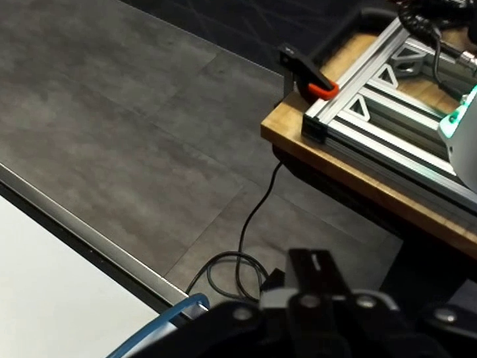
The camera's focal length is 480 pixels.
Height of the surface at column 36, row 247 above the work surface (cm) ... 0.0
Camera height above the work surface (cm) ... 41.3
